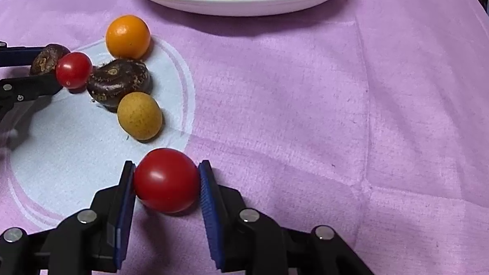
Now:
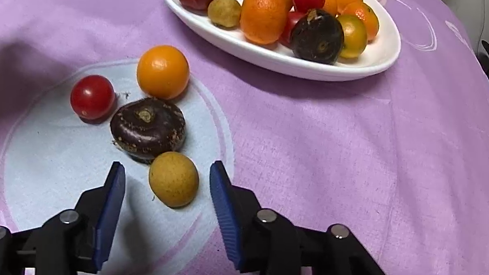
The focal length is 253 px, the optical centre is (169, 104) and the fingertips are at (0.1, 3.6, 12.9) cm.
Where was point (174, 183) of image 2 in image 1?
[134, 113]
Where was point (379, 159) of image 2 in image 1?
[345, 71]
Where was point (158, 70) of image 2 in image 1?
[120, 34]
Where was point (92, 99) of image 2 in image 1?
[73, 70]
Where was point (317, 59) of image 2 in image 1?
out of view
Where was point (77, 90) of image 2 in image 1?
[60, 66]
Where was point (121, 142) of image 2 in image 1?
[94, 95]
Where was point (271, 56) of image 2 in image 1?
[217, 1]
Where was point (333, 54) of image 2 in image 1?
out of view
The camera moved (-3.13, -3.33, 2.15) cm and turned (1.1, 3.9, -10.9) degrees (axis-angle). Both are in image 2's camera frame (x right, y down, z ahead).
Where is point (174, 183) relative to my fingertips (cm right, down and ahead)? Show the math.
Match in image 1: (134, 113)
Lens distortion: small
With the camera's turn undone = (134, 113) rotated by (-1.1, -3.9, 10.9) degrees = (115, 109)
Shift in y = 109 − 183 = -74 px
Pixels from centre = 109 − 104 = 5 px
Depth = (focal length × move down − pixels from centre × move ahead) ÷ shift = (253 × (-3.33) − 5 × 2.15) ÷ (-74) = (-842.49 − 10.75) ÷ (-74) = -853.24 ÷ (-74) = 11.5 cm
Right of the camera = (x − centre x) × depth ÷ focal length = (174 − 169) × 11.5 ÷ 253 = 0.2 cm
Down from the camera = (y − centre y) × depth ÷ focal length = (183 − 104) × 11.5 ÷ 253 = 3.6 cm
Offset = (right, down, depth) − fingertips = (0.2, 3.6, 11.5) − (0.1, 3.6, 12.9) = (0.1, 0.0, -1.4) cm
If I closed now, would that point be between the fingertips? yes
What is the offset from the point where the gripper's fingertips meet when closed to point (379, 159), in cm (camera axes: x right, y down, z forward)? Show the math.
Match in image 1: (345, 71)
Lens distortion: too large to triangulate
Estimated depth ≈ 12.2 cm
Right of the camera ≈ 14.0 cm
Down from the camera ≈ 3.7 cm
Offset = (right, down, depth) − fingertips = (14.0, 3.7, 12.2) − (0.1, 3.6, 12.9) = (13.9, 0.1, -0.7) cm
If I closed now, would that point be between the fingertips? no
